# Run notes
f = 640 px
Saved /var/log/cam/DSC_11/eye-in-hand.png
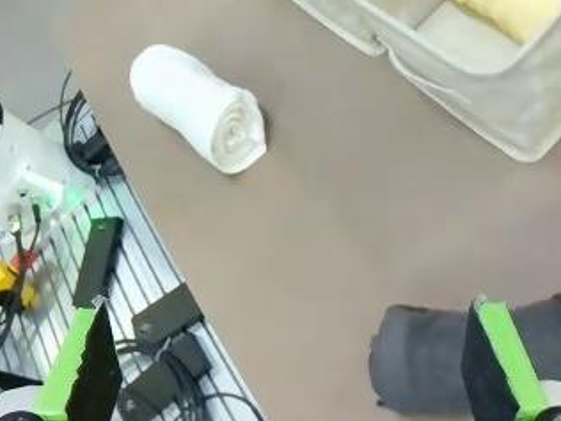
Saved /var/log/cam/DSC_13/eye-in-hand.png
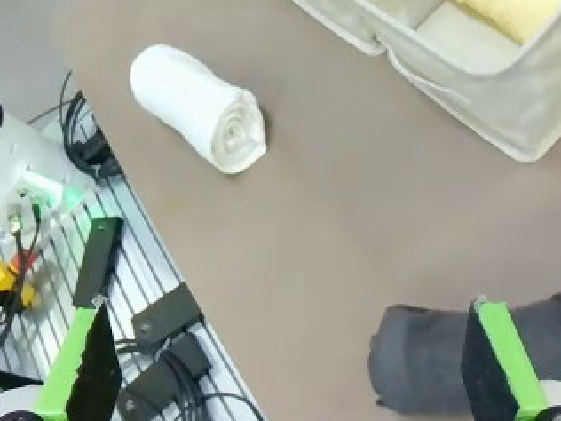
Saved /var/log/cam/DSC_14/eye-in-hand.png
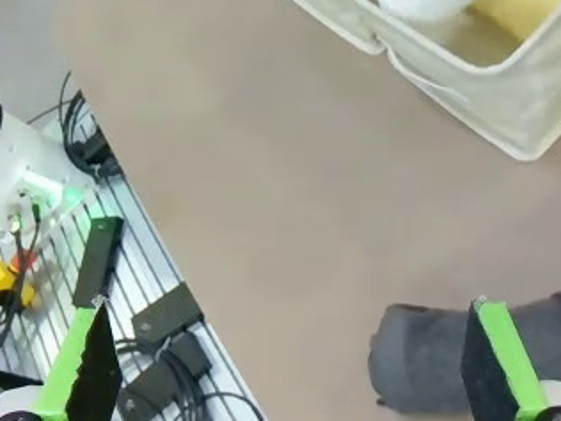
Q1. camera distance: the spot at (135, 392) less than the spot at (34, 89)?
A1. yes

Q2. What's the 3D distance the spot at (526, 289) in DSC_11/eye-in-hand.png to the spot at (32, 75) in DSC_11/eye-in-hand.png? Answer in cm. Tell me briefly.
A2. Best guess: 265.9 cm.

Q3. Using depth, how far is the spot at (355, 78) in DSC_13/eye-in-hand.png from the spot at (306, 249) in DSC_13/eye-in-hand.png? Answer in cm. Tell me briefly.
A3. 19.9 cm or so.

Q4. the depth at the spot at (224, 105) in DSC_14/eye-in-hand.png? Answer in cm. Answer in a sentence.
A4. It's about 78.4 cm away.

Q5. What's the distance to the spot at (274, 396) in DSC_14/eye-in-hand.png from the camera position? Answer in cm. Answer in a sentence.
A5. That's 60.0 cm.

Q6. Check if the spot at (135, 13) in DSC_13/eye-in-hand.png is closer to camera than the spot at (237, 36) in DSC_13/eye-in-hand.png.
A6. no

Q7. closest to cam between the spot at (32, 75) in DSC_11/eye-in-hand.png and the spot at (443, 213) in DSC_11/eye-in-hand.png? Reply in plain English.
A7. The spot at (443, 213) in DSC_11/eye-in-hand.png, by the look of it.

